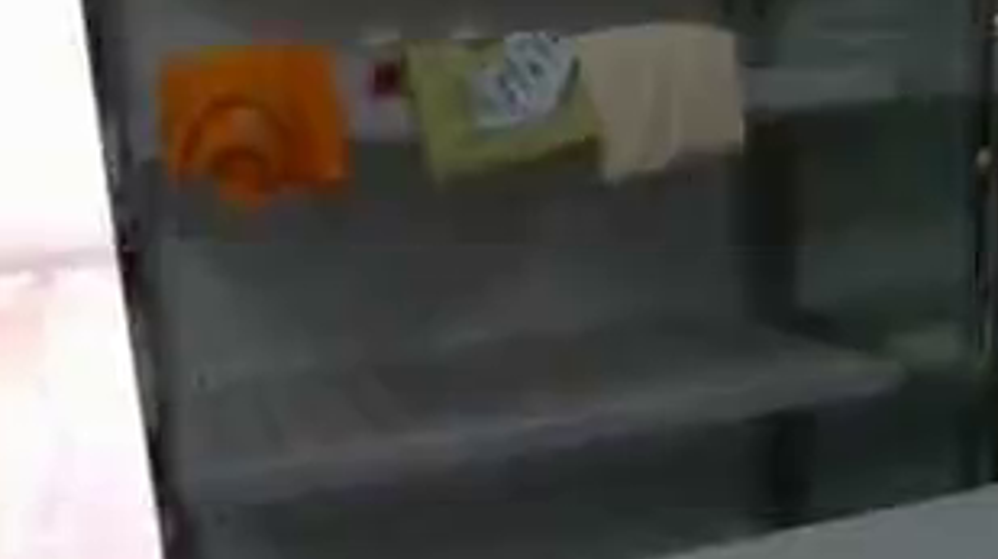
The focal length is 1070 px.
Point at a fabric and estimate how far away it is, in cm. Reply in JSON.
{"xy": [663, 85], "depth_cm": 118.4}
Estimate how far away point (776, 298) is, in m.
1.62
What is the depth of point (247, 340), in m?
1.48
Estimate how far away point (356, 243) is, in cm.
149.4
